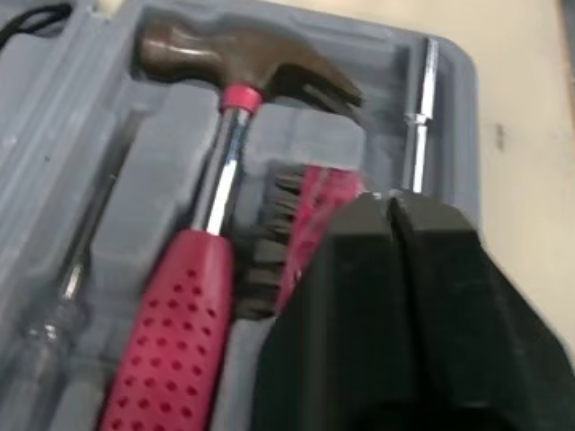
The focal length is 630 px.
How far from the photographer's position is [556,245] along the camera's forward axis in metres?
0.19

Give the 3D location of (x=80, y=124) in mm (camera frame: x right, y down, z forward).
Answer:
(-57, -25, 177)

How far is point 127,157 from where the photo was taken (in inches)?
6.97

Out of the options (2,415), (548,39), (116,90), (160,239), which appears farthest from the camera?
(548,39)

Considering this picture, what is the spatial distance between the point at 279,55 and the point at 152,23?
4.2 cm

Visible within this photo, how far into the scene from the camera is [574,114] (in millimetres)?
223

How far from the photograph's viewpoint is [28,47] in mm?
193

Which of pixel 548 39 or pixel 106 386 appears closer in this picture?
pixel 106 386

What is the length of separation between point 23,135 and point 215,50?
0.205 ft

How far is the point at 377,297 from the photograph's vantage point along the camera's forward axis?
0.07 metres

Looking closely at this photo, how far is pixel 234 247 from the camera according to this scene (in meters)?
0.17

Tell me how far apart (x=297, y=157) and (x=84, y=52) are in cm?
7.4

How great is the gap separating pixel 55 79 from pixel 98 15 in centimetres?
3.0

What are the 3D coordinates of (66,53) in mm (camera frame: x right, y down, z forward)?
(-67, -49, 193)

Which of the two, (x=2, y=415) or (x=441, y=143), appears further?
(x=441, y=143)

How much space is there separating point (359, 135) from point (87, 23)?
94mm

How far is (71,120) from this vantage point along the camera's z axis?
0.583ft

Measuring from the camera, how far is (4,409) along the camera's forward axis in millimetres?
145

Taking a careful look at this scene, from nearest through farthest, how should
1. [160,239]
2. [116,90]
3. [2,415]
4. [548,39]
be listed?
[2,415] < [160,239] < [116,90] < [548,39]

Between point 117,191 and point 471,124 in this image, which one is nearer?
point 117,191

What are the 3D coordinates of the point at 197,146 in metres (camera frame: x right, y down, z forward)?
(-0.025, -0.020, 0.180)

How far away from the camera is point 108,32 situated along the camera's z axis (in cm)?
19.8

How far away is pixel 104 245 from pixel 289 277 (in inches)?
1.84
